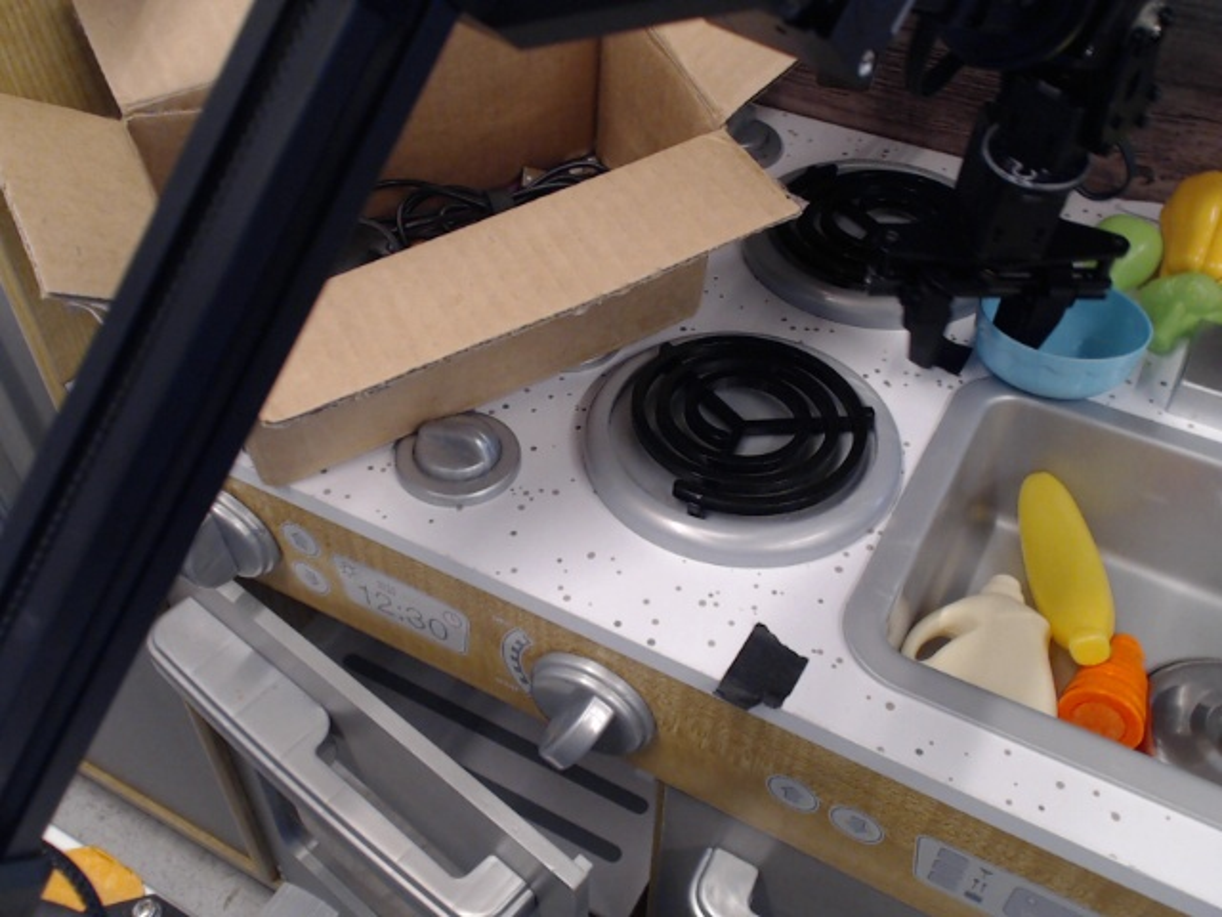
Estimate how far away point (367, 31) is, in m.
0.166
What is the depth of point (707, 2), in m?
0.164
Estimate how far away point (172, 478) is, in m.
0.180
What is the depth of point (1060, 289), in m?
0.486
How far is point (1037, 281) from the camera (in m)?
0.493
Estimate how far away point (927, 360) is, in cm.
52.0
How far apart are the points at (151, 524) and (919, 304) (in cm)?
37.8
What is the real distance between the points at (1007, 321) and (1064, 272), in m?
0.045
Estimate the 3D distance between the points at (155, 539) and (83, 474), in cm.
1.5
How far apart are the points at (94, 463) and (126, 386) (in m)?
0.013
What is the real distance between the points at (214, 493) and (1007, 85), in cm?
35.5
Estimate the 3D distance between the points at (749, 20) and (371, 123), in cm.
6.8
